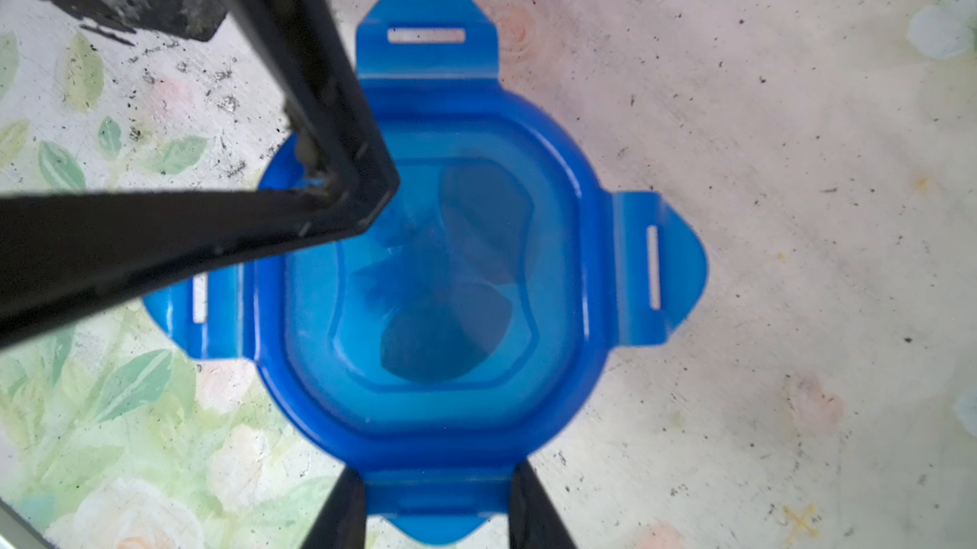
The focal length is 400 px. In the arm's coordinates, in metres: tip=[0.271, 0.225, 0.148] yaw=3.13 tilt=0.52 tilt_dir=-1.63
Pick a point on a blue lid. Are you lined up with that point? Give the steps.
Blue lid: pixel (383, 365)
Going straight down, the gripper lands at: (436, 473)
Offset right in the picture ≈ -0.012 m
Offset up in the picture ≈ 0.026 m
Picture right, in the arm's axes = (cos(yaw), sin(yaw)) = (cos(3.13), sin(3.13)) = (-1.000, 0.012)
Picture up, in the arm's axes = (-sin(yaw), cos(yaw)) = (-0.012, -1.000)
Move = offset right · picture right + offset up · picture up = -0.012 · (-1.000, 0.012) + 0.026 · (-0.012, -1.000) = (0.012, -0.026) m
New position = tip + move = (0.271, 0.225) + (0.012, -0.026) = (0.283, 0.199) m
Distance to move = √(0.012² + (-0.026)²) = 0.029 m
Lined up (within 0.02 m)? 0.029 ≥ 0.02, so no
